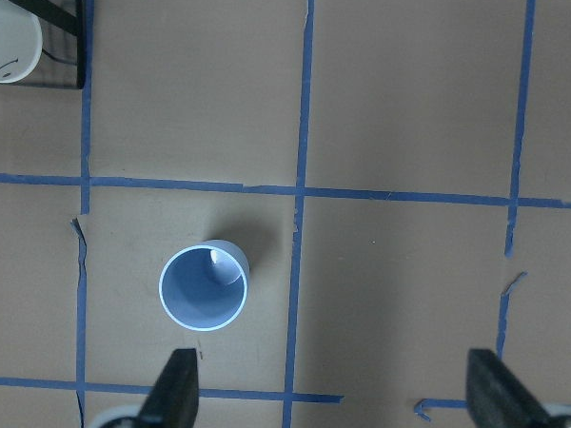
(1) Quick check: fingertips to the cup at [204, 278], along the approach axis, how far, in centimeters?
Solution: 33.4cm
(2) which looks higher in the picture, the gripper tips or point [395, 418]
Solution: the gripper tips
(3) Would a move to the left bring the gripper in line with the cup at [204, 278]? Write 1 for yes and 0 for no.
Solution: 1
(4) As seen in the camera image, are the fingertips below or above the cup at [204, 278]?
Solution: below
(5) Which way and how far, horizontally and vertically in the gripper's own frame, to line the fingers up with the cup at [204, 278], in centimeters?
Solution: left 11.5cm, down 6.5cm
